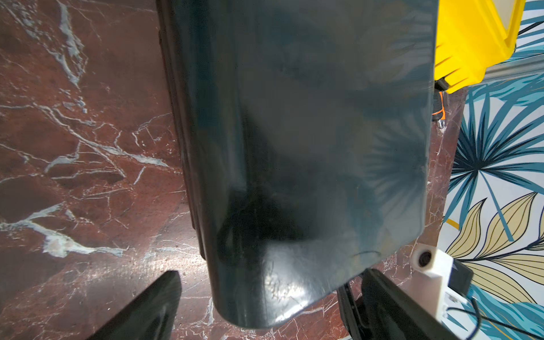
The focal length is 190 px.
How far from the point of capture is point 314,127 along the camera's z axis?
0.11 metres

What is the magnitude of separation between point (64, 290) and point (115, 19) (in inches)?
10.59

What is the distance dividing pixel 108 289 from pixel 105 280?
0.01 meters

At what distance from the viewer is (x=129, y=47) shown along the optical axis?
20.1cm

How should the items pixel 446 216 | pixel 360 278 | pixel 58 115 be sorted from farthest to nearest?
pixel 446 216
pixel 360 278
pixel 58 115

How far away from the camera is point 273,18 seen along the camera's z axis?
3.55 inches

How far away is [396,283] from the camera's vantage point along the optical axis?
1.773 ft

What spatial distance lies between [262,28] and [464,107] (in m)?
0.88

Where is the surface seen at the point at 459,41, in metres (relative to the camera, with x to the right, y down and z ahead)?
(0.199, -0.127, 0.204)

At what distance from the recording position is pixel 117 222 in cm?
21.5

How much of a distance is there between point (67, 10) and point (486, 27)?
40.6 centimetres

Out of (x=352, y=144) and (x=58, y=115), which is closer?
(x=352, y=144)

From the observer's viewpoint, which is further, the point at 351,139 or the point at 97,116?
the point at 97,116

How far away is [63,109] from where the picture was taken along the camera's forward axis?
184 millimetres

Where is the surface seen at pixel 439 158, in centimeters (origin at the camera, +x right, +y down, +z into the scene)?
(49.5, -3.3, 56.9)

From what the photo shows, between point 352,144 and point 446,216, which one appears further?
point 446,216

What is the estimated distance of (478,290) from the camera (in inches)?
23.06

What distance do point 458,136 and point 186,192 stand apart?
86.3 cm

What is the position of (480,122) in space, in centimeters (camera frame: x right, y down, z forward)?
(66.7, -14.3, 61.5)

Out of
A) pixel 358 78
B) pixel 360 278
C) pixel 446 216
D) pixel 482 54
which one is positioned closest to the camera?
pixel 358 78

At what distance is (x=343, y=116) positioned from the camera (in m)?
0.12

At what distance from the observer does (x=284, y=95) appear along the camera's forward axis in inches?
3.79

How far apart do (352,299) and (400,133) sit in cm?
16.3
